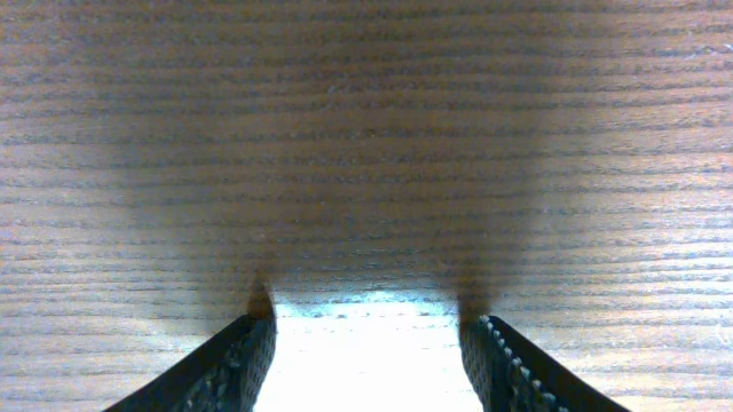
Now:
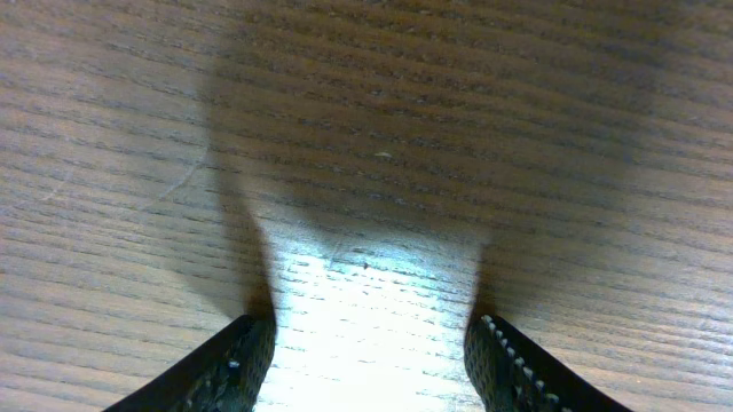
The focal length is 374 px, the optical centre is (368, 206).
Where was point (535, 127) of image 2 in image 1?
[107, 102]
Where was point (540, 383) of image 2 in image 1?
on the gripper
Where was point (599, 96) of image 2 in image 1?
[145, 60]
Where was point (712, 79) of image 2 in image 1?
[234, 20]
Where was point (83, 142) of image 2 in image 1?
out of view
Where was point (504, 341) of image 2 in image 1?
on the gripper
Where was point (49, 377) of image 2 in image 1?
out of view
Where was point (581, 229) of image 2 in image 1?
[212, 189]
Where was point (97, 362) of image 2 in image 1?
out of view
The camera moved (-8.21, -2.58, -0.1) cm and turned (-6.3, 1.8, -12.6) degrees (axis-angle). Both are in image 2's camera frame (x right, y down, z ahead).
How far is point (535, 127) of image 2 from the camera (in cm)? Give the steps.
In image 1: (107, 102)
Lens distortion: small
Corrected for the turn = (107, 102) rotated by (6.3, -1.8, 12.6) degrees = (112, -7)
Shift in x = 112 − 535 = -423 px
Pixels from centre = 112 − 368 = -256 px
Depth = (focal length × move right − pixels from centre × move ahead) / shift = (374 × (-8.21) − (-256) × (-0.1)) / (-423) = (-3070.54 − 25.6) / (-423) = -3096.14 / (-423) = 7.3 cm
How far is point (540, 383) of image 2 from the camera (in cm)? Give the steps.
In image 1: it moves with the camera, so can't triangulate
Depth by eye ≈ 6.7 cm
